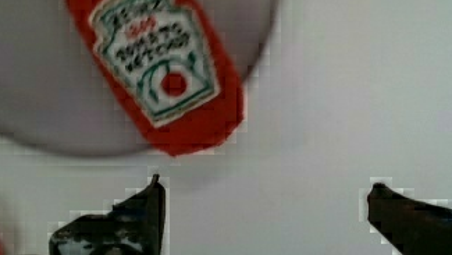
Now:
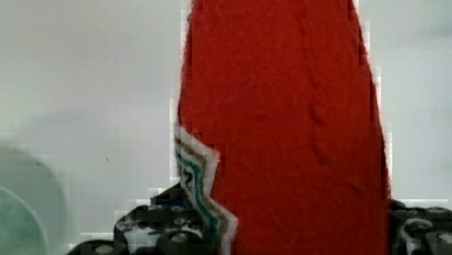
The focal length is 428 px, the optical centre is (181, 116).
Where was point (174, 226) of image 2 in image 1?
on the gripper
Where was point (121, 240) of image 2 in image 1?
on the gripper
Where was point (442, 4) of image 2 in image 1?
out of view
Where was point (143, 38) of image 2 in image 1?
out of view
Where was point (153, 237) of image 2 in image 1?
on the gripper
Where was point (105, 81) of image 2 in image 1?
out of view
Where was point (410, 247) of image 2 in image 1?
on the gripper
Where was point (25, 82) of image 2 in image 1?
out of view
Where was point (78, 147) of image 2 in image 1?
out of view
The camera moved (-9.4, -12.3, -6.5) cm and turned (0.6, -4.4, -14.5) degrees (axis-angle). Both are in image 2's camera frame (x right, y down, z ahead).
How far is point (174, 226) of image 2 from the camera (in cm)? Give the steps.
Match in image 1: it moves with the camera, so can't triangulate
Depth ≈ 11.6 cm
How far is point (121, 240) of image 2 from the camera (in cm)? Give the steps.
Match in image 1: it moves with the camera, so can't triangulate
Depth ≈ 11.1 cm
